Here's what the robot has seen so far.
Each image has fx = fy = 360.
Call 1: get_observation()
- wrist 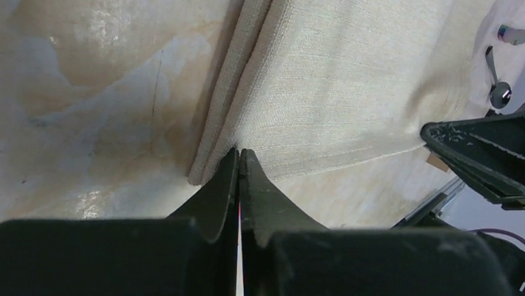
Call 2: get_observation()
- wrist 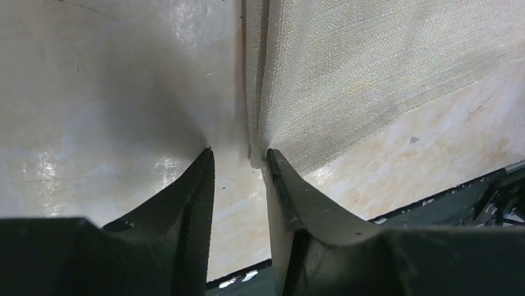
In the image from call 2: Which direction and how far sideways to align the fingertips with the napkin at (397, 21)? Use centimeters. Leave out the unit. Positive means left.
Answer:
-7.1
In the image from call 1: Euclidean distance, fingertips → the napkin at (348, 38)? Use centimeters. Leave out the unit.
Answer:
7.9
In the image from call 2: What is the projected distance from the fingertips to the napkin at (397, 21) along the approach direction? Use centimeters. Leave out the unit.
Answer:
5.4
